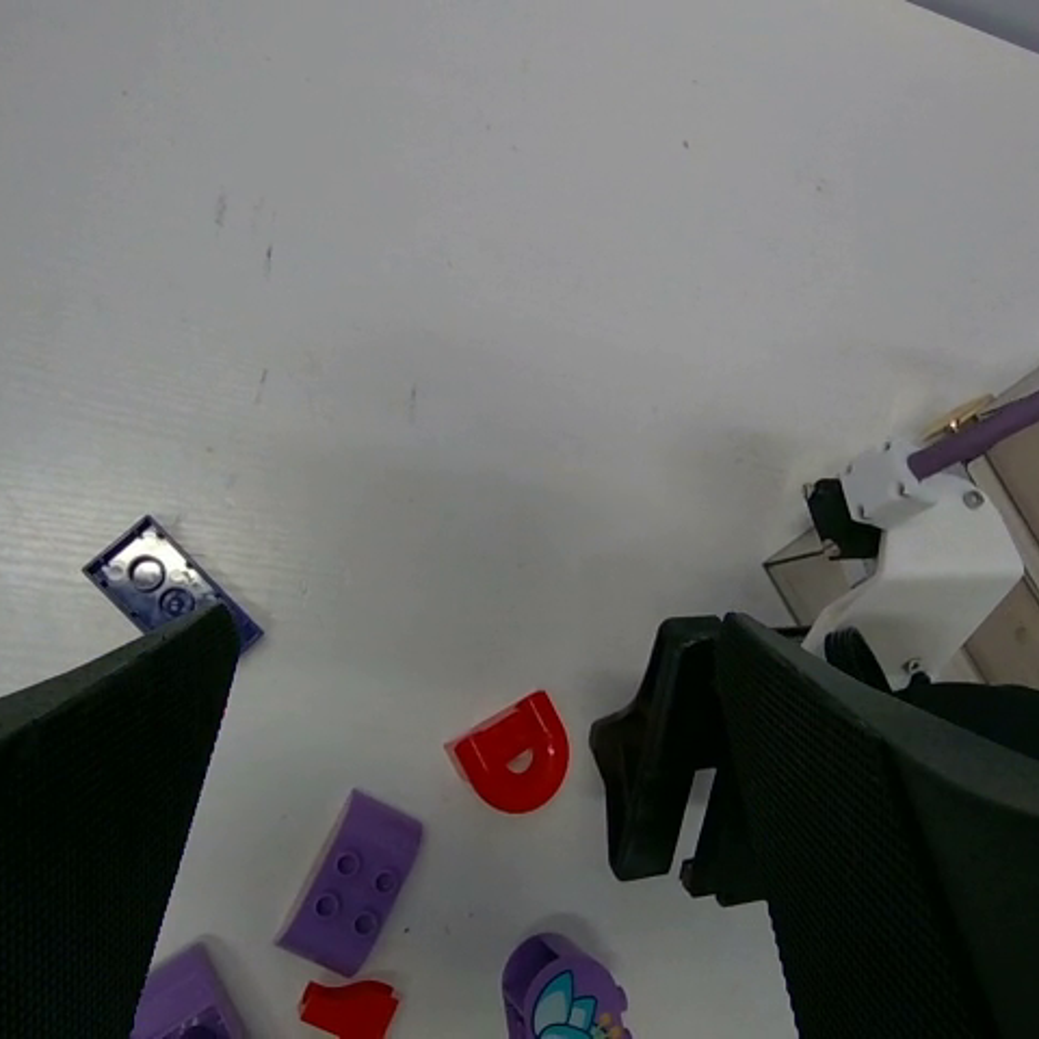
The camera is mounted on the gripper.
Input: Distance of the red D-shaped brick seen at (531, 730) from the lens?
Output: 34.6 cm
Input: In the real world, how wide is the purple lego seen at (366, 860)?
Output: 3.3 cm
Input: Looking at this photo, what's the depth of the lilac curved brick seen at (559, 990)?
Output: 31.4 cm
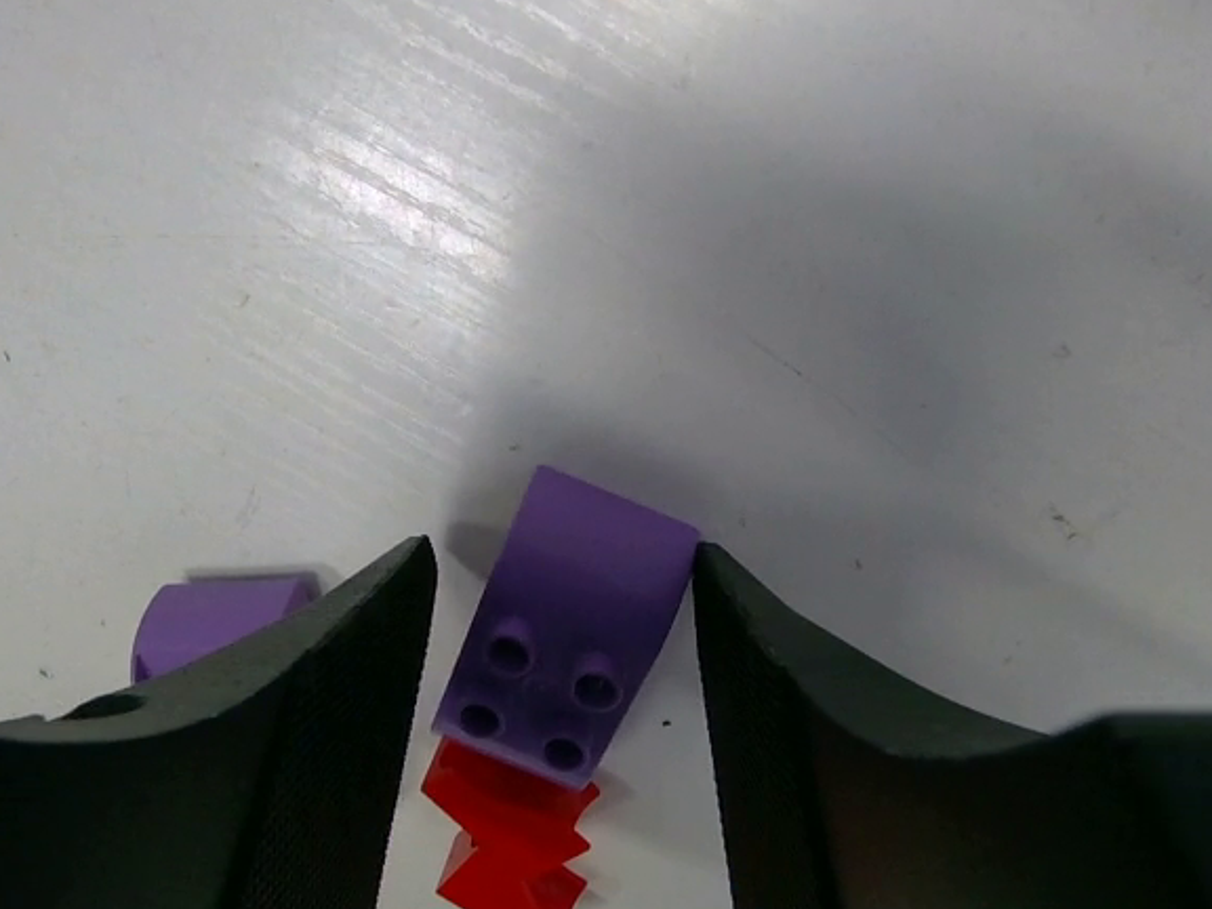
Input: Distance of the purple lego seen at (579, 604) from the lens?
Output: 13.1 cm
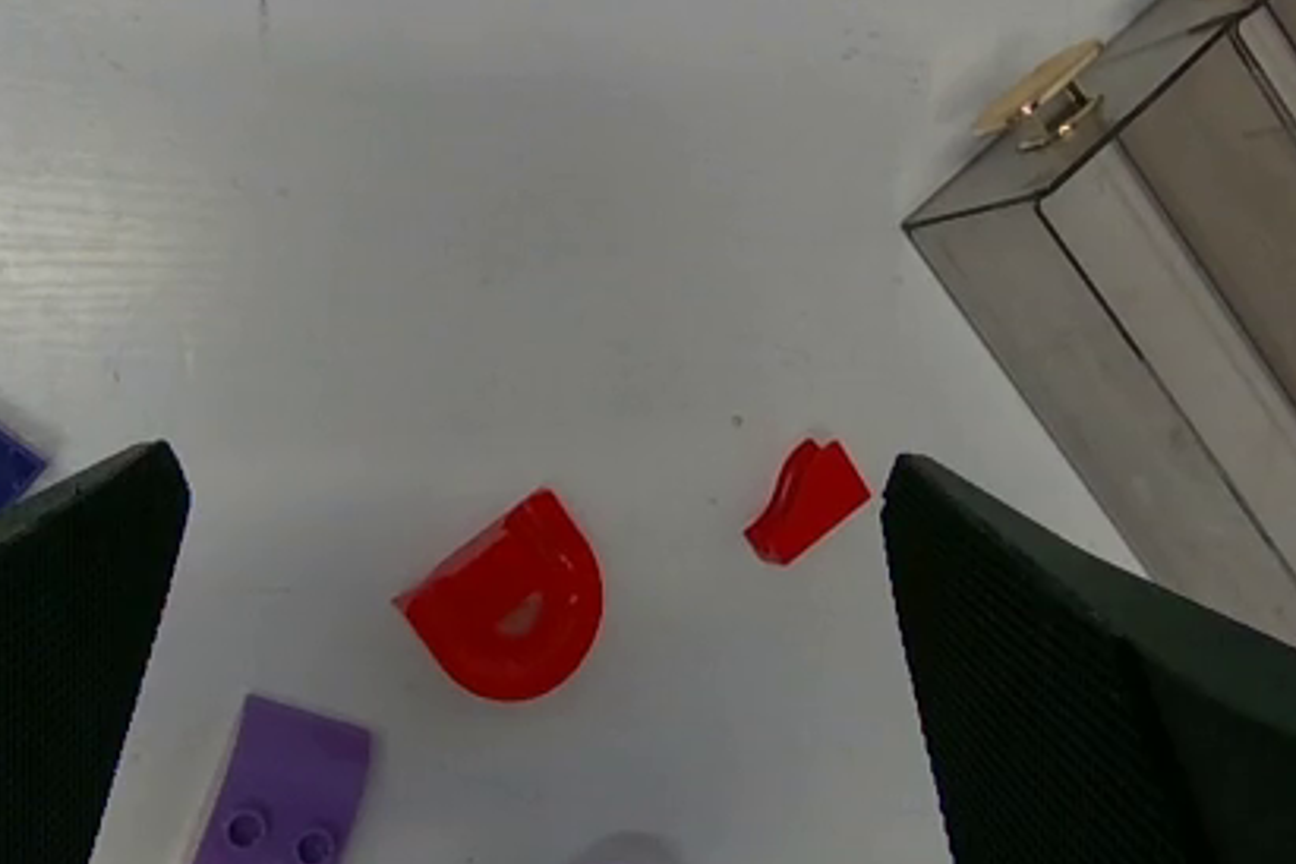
Input: Distance of the purple lego seen at (269, 856) from the lens?
Output: 27.1 cm
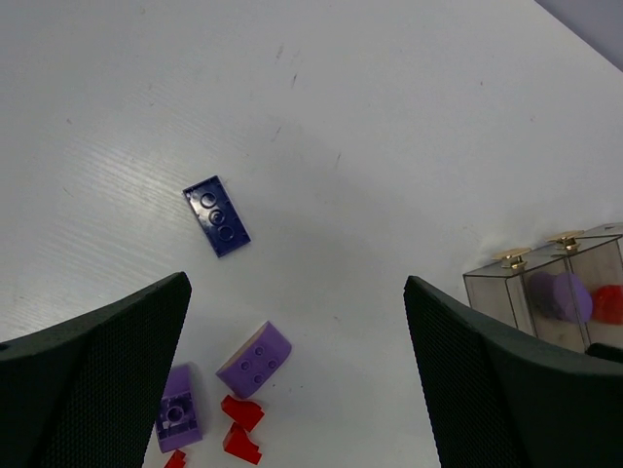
Input: Distance of the purple lego seen at (260, 356) from the lens?
Output: 31.4 cm
